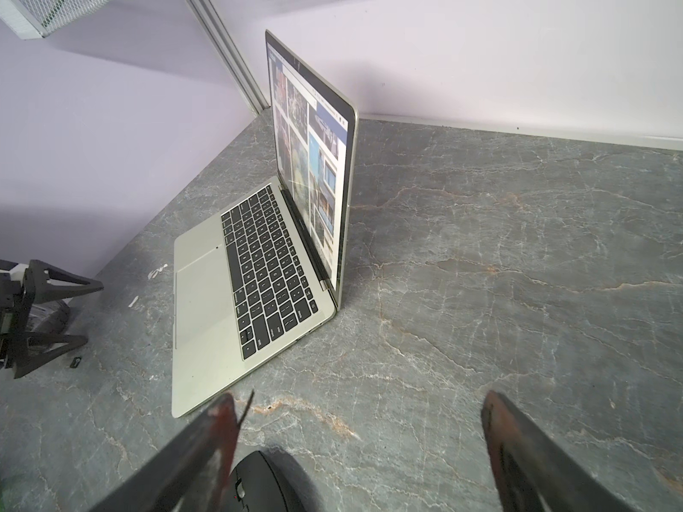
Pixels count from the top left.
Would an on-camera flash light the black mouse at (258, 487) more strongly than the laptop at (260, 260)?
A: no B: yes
B

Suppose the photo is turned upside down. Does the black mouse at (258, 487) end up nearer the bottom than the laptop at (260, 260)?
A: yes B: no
B

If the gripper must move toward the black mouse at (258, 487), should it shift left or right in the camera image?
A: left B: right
A

